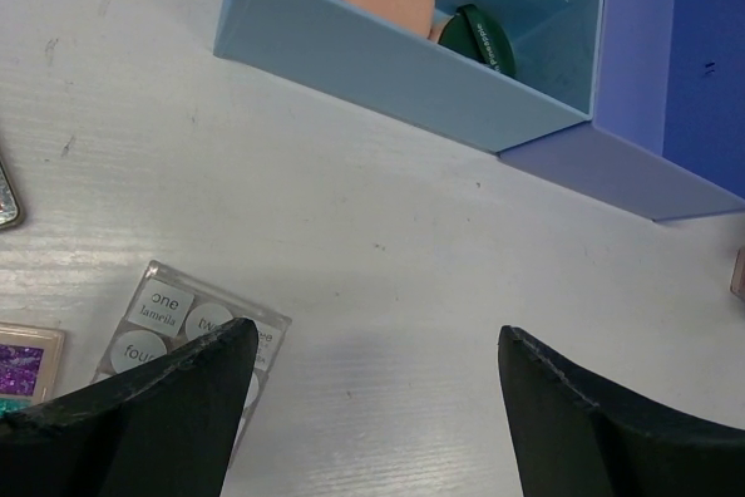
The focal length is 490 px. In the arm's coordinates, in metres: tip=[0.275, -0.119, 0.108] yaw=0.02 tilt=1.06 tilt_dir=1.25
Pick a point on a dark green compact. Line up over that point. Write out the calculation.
Dark green compact: pixel (470, 33)
Where the gripper would land: (280, 329)
Offset right in the picture: about 0.089 m
Offset up in the picture: about 0.157 m
Picture right, in the arm's axes = (cos(yaw), sin(yaw)) = (cos(0.02), sin(0.02)) = (1.000, 0.020)
Picture up, in the arm's axes = (-sin(yaw), cos(yaw)) = (-0.020, 1.000)
Move = offset right * picture right + offset up * picture up = 0.089 * (1.000, 0.020) + 0.157 * (-0.020, 1.000) = (0.086, 0.159) m
Goal = tip + move = (0.275, -0.119) + (0.086, 0.159) = (0.361, 0.040) m
Distance to move = sqrt(0.086^2 + 0.159^2) = 0.181 m
Lined up to begin with (within 0.02 m)? 0.181 >= 0.02, so no
